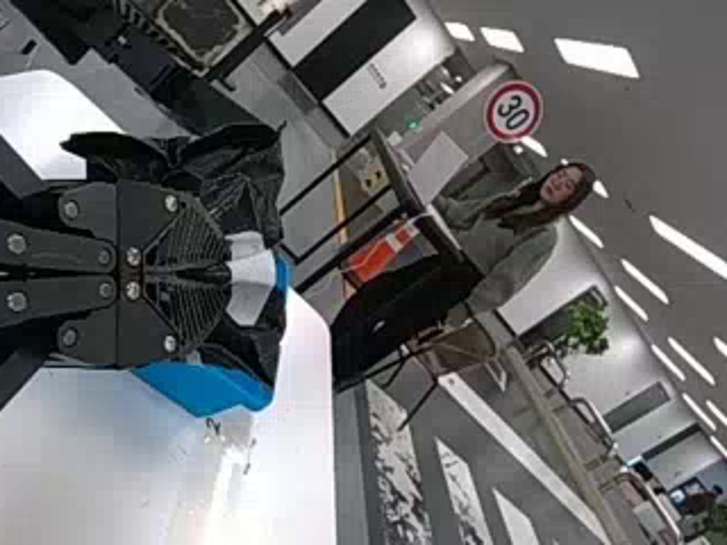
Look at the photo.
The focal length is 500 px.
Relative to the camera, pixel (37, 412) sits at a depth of 0.38 metres.
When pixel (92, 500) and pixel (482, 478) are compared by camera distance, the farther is pixel (482, 478).
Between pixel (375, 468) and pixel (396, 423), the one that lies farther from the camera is pixel (396, 423).
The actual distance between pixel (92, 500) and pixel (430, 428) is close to 3.12 metres.
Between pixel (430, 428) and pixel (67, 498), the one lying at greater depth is pixel (430, 428).
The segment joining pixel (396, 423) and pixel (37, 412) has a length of 2.68 metres.
